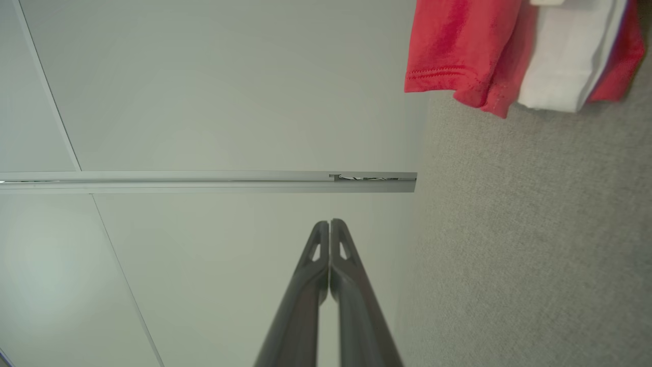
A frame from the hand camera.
Query: Let me check the distance from the surface at (x=238, y=351) to the surface at (x=238, y=264). Measure in centimetres.
Result: about 45 cm
Query: From this vantage point, how far off is the surface at (x=474, y=60) in centimetres?
Result: about 16 cm
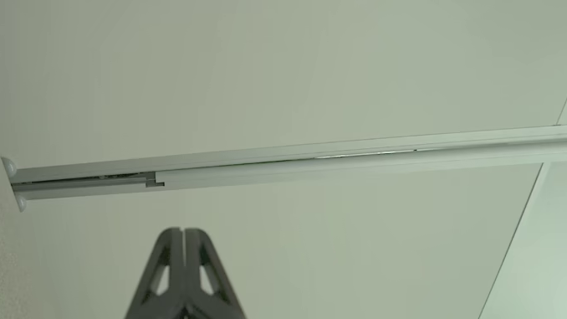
Query: Let me check the distance from the surface at (x=293, y=156) to the surface at (x=436, y=115). Measure in centimetres.
Result: about 27 cm
Query: From this vantage point, how far off is the surface at (x=97, y=25) in centimetres?
Result: about 59 cm
